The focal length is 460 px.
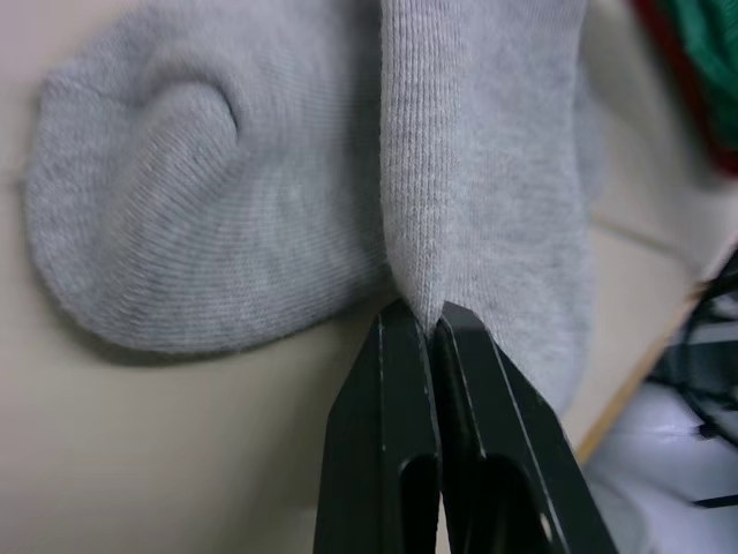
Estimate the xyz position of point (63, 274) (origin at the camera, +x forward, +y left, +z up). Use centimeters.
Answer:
(6.9, 4.7, 0.0)

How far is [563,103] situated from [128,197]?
0.134 m

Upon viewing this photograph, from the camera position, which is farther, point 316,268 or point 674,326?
point 674,326

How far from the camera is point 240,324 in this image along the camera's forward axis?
0.081m

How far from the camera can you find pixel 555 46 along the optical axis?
145 millimetres

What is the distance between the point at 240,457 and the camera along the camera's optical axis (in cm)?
8.2

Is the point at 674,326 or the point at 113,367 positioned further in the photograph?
the point at 674,326

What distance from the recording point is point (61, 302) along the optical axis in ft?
0.228

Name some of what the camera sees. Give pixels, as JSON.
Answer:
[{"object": "red t-shirt", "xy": [694, 96]}]

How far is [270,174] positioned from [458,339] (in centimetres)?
4.5

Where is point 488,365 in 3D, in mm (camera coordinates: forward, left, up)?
(68, -18, -13)

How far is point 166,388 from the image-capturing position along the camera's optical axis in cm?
7.6

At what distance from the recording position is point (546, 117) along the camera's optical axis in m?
0.140

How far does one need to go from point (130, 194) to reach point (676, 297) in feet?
0.711

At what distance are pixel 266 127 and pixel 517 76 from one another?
0.087m

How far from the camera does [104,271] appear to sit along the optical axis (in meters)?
0.070

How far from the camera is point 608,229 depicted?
0.169 meters

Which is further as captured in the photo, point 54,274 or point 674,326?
point 674,326
